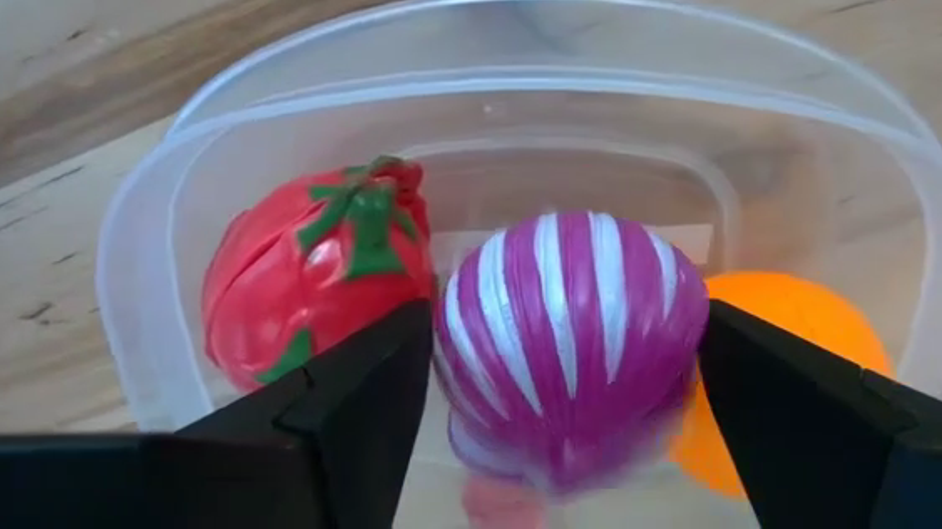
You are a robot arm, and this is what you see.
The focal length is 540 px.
(1) I need the width of the purple-and-white striped onion at pixel (563, 344). (in m)
Solution: 0.045 meters.
(2) Do you think the tupperware at pixel (924, 193) or the orange fruit at pixel (800, 308) is closer to the camera?
Solution: The orange fruit.
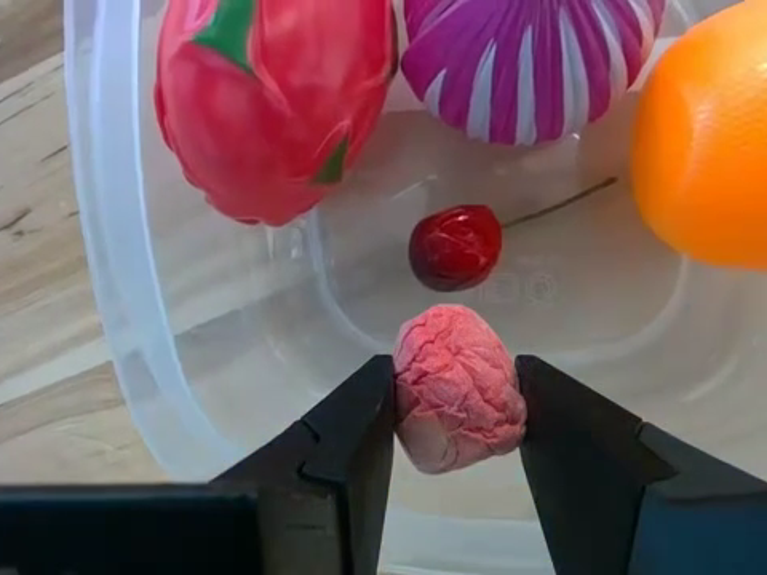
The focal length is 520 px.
(3) Do you think the pink wrinkled fruit at pixel (457, 392) or the dark cherry at pixel (457, 248) is closer to the camera?
Solution: The pink wrinkled fruit.
